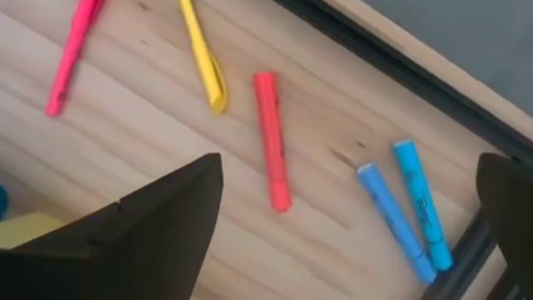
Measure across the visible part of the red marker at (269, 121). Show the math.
Real size ≈ 11.9 cm
Edge pixels: (263, 73), (282, 211)
Size in the image = √((282 − 263)² + (211 − 73)²) = 139 px
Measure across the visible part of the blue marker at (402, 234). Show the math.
Real size ≈ 12.2 cm
Edge pixels: (363, 165), (430, 282)
Size in the image = √((430 − 363)² + (282 − 165)²) = 135 px
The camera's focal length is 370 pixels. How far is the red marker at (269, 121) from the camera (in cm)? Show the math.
Depth = focal length × real size ÷ size in the image = 370 × 11.9 ÷ 139 = 31.7 cm
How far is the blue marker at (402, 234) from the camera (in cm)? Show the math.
Depth = focal length × real size ÷ size in the image = 370 × 12.2 ÷ 135 = 33.4 cm
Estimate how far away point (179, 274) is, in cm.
8.0
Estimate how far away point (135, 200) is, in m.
0.074
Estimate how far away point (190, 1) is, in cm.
31.2
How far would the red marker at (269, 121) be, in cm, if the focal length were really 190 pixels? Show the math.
Depth = focal length × real size ÷ size in the image = 190 × 11.9 ÷ 139 = 16.3 cm
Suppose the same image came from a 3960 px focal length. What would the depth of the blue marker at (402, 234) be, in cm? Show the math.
Depth = focal length × real size ÷ size in the image = 3960 × 12.2 ÷ 135 = 357.9 cm
